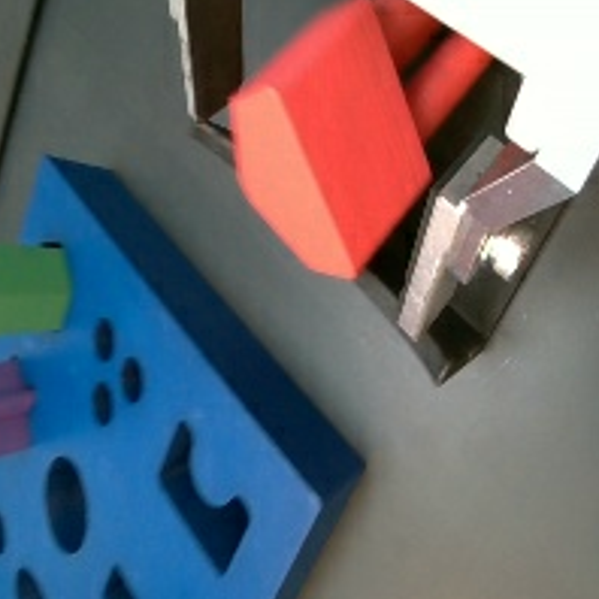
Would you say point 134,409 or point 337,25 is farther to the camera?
point 134,409

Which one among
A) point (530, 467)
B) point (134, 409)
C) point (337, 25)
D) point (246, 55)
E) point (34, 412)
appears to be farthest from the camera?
point (34, 412)

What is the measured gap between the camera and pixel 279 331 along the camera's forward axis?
25.8 centimetres

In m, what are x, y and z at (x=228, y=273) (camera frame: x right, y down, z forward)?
(-0.041, -0.011, 0.274)

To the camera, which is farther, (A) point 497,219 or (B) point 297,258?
(B) point 297,258

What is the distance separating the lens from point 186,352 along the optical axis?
0.739ft

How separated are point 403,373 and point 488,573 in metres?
0.072

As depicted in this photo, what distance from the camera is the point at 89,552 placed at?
0.264 meters

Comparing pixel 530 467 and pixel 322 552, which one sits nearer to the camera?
pixel 530 467

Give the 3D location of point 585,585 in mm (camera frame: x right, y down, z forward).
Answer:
(111, 84, 191)

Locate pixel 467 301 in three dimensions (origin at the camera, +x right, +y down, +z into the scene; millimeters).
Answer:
(70, 0, 202)

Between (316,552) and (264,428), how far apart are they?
0.199ft

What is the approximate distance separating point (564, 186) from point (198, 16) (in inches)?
4.52

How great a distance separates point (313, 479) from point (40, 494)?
19.0 cm

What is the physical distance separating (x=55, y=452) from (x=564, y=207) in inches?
11.10

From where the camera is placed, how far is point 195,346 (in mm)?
223

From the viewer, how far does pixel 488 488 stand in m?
0.208

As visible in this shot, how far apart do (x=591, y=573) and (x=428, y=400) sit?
0.077 metres

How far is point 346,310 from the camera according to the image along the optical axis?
23.9cm

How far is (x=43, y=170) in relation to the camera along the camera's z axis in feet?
0.922

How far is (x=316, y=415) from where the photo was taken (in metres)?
0.240

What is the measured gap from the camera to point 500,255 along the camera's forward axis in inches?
7.71

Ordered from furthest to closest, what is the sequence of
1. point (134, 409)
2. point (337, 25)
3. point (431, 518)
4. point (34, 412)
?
point (34, 412)
point (134, 409)
point (431, 518)
point (337, 25)
